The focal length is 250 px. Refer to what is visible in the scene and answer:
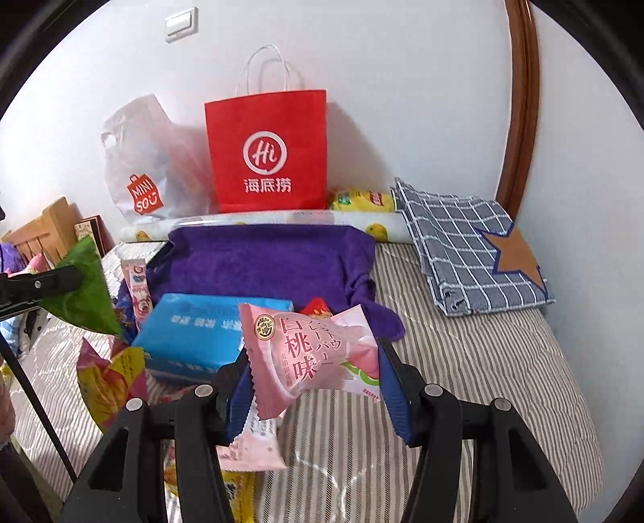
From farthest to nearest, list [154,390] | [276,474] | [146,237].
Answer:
[146,237] > [154,390] > [276,474]

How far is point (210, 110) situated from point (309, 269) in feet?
1.141

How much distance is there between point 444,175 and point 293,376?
58.5 cm

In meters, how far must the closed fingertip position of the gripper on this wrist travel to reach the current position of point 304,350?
0.031

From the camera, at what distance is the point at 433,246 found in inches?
12.94

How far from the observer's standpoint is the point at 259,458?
145 mm

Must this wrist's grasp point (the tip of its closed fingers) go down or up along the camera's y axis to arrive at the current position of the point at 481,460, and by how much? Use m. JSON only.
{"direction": "down", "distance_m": 0.019}

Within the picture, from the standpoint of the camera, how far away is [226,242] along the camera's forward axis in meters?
0.423

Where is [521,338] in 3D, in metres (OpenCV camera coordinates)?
(0.282, 0.082, 0.250)

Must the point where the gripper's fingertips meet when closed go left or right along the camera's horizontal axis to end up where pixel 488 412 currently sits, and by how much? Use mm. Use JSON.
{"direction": "right", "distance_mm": 57}

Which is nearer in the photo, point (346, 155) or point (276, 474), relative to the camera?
point (276, 474)

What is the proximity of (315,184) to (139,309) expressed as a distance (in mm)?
353

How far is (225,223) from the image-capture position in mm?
424

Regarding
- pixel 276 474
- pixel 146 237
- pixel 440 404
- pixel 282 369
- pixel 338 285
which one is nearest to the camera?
pixel 440 404

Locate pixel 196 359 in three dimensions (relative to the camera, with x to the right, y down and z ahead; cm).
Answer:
(-10.0, 6.6, 17.9)

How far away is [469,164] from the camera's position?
1.540 ft

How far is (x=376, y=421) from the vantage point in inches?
7.57

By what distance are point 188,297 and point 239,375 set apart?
18.6 centimetres

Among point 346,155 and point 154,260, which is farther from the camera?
point 346,155

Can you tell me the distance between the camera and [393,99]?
40.0 centimetres

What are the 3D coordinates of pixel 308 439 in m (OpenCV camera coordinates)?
(-0.008, 0.137, 0.179)

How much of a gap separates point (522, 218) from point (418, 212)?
0.353 metres

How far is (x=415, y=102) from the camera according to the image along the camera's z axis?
39.7cm

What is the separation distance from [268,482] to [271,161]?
0.463 metres

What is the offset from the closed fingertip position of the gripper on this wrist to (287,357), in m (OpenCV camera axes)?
(-0.014, -0.004, -0.031)

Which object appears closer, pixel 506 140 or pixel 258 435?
pixel 258 435

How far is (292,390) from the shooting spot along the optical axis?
0.094 m
